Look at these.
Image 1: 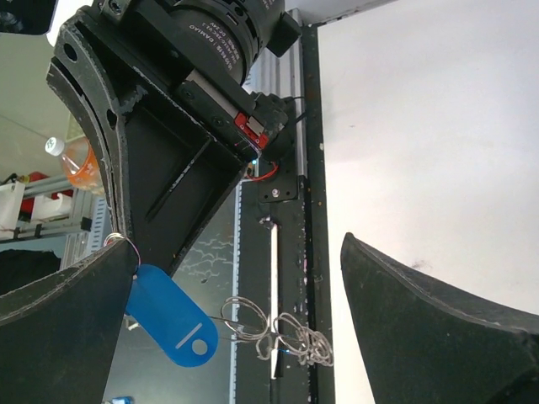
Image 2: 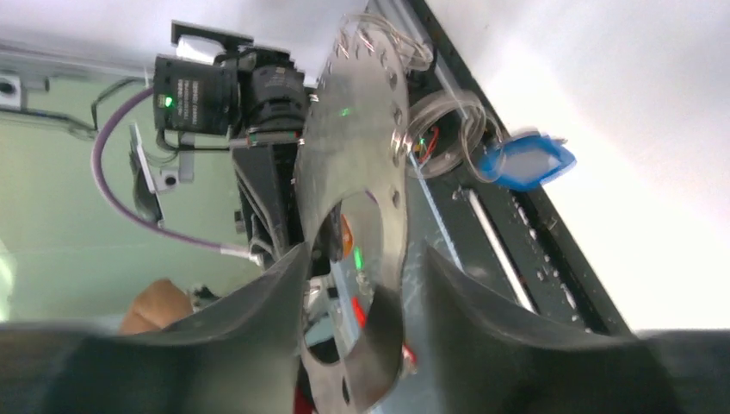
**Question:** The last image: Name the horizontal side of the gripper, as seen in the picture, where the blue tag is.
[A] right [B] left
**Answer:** [A]

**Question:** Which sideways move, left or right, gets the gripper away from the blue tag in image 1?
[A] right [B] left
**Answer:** [A]

